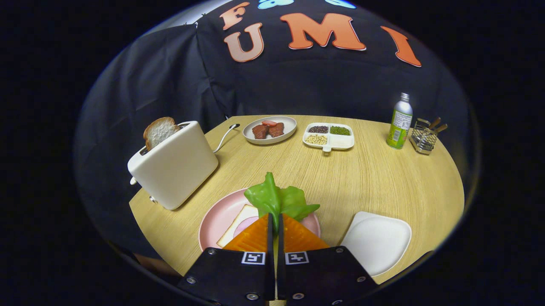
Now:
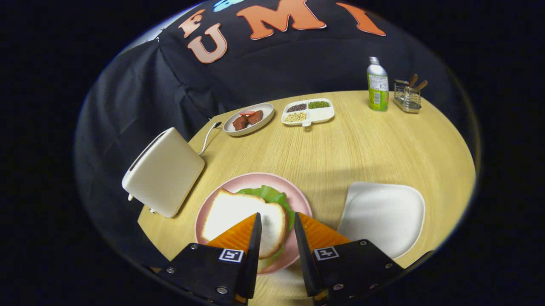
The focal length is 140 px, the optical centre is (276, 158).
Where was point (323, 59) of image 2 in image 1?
[354, 85]
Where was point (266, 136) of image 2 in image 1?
[285, 151]
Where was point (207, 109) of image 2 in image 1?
[227, 108]
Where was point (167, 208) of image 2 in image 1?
[170, 200]
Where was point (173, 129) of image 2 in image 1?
[196, 122]
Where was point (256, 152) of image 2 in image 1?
[273, 165]
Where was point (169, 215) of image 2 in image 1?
[169, 207]
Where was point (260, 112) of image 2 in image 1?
[282, 125]
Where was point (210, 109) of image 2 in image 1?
[229, 108]
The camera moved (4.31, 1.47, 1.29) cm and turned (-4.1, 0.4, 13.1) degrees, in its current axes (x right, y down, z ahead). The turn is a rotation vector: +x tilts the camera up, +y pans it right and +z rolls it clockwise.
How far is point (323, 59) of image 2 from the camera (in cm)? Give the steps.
Match in image 1: (354, 85)
Lens distortion: too large to triangulate
Depth ≈ 43.8 cm
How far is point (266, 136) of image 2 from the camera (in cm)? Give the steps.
Match in image 1: (285, 151)
Lens distortion: small
Corrected for the turn = (285, 151) rotated by (4.1, -0.4, -13.1) degrees = (281, 139)
Parallax in x = 281 - 266 = 15 px
Pixels from centre = 281 - 276 = 5 px
Depth = (focal length * move right - pixels from centre * move ahead) / parallax = (140 * 4.31 - 5 * 1.29) / 15 = (603.4 - 6.45) / 15 = 596.95 / 15 = 39.8 cm
